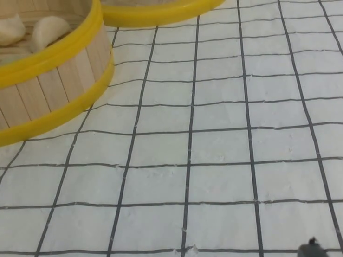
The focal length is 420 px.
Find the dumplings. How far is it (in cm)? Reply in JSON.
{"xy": [1, 29], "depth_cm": 44.0}
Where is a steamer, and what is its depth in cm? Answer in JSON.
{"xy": [5, 105], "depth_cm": 35.3}
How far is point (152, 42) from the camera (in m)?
0.49
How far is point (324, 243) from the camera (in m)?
0.26
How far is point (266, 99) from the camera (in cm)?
38.2
